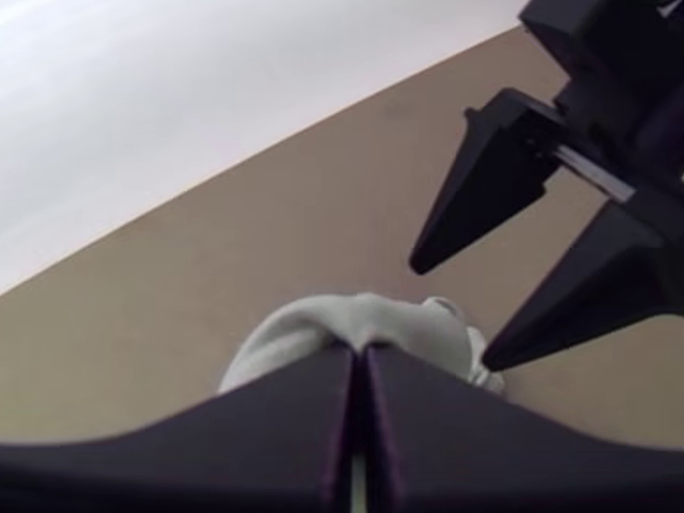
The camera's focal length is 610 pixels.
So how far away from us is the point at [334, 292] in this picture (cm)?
Estimated at 51.2 centimeters.

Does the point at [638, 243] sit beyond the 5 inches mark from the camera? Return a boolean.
true

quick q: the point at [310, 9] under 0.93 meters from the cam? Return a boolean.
true

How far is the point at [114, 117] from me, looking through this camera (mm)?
It's about 516 millimeters away.

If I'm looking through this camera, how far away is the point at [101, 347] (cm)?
46.9 centimeters or so.

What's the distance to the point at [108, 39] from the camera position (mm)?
465 millimeters or so.

